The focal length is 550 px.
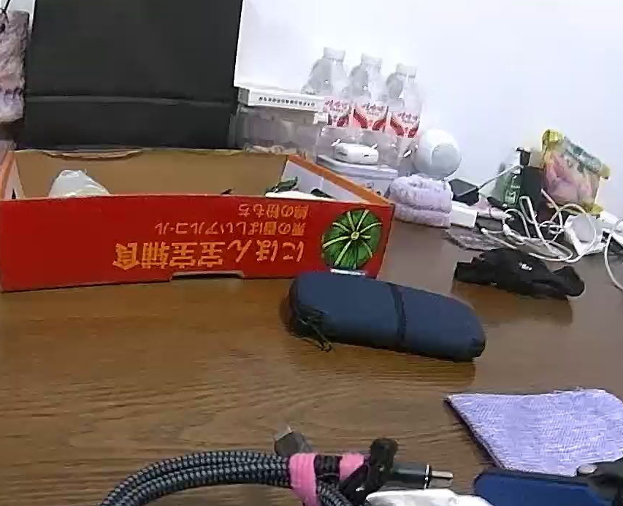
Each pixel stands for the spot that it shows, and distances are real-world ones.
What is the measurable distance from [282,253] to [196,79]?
314 mm

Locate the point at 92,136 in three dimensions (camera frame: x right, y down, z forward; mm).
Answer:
(-256, -152, 611)

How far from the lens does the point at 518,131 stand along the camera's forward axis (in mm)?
947

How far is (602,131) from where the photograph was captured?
3.344 ft

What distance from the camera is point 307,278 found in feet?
1.244

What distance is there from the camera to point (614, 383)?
1.292 ft

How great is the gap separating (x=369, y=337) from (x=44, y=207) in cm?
23.4

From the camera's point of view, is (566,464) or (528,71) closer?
(566,464)

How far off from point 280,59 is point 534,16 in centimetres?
49.1

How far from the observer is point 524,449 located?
0.905 ft

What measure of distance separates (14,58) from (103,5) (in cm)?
12.1

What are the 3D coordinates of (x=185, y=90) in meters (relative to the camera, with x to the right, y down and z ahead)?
(-0.145, -0.204, 0.633)

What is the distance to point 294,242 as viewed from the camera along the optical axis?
17.20 inches

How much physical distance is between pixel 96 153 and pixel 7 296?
24.7cm

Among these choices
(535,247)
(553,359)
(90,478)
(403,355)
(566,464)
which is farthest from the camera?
(535,247)

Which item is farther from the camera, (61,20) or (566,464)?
(61,20)

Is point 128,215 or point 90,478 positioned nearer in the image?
point 90,478

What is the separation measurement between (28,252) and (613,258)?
3.017ft

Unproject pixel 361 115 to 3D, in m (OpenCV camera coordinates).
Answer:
(0.078, -0.207, 0.790)

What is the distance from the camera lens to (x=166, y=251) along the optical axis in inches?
15.34

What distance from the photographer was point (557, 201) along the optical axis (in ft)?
3.164

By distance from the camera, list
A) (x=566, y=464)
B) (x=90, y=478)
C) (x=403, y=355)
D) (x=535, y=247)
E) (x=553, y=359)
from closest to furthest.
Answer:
(x=90, y=478) → (x=566, y=464) → (x=403, y=355) → (x=553, y=359) → (x=535, y=247)

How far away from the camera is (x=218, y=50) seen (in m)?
0.628
